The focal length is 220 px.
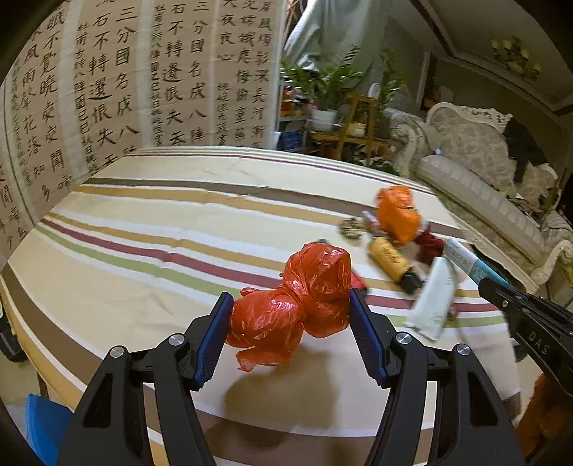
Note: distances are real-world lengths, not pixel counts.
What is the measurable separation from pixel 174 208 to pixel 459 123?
2.358 m

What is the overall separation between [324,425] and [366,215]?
0.773ft

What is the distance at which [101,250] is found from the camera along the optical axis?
191 millimetres

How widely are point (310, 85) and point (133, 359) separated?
1.409 m

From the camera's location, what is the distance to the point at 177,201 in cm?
27.3

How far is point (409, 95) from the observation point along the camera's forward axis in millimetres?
2929

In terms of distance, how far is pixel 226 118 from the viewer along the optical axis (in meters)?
0.857

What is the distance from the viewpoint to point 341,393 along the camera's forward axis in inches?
4.84

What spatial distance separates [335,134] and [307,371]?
4.210 feet

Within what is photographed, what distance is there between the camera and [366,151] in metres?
1.269

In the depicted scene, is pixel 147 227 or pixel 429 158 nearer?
pixel 147 227

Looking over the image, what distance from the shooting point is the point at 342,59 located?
0.954 meters

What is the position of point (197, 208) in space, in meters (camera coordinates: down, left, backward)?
(-0.043, 0.118, -0.266)

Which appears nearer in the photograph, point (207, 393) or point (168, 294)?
point (207, 393)

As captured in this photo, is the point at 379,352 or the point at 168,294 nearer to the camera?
the point at 379,352

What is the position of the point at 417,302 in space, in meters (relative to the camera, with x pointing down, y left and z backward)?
(0.059, -0.122, -0.179)

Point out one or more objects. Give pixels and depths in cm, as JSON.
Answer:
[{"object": "striped desk", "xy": [143, 251], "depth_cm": 20.0}, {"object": "crumpled red plastic bag", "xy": [297, 305], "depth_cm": 10.6}]

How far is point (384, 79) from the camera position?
982 mm
